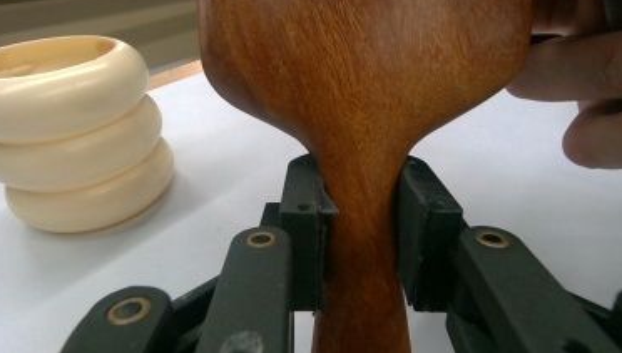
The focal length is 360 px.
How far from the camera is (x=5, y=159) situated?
0.201 metres

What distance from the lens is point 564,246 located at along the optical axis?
20.9 cm

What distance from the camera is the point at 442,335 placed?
0.556ft

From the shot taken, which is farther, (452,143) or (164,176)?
(452,143)

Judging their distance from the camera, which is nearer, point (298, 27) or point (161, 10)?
point (298, 27)

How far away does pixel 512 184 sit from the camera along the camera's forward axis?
0.846 ft

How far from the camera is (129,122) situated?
22.0 centimetres

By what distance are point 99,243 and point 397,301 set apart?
21.0 cm

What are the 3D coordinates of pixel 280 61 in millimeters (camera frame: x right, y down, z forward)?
(-7, -25, 79)

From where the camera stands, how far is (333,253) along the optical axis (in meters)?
0.087

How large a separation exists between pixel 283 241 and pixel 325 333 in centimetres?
3.2

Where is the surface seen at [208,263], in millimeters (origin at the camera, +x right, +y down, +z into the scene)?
(-60, 51, 212)

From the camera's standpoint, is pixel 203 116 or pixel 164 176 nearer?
pixel 164 176

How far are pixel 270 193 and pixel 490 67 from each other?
7.91 inches

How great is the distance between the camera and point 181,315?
6.6cm

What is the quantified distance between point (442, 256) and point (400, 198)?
0.018 metres

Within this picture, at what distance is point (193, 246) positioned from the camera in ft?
0.735

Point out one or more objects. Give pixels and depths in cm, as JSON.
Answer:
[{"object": "hairbrush", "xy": [365, 79], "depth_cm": 7.9}]
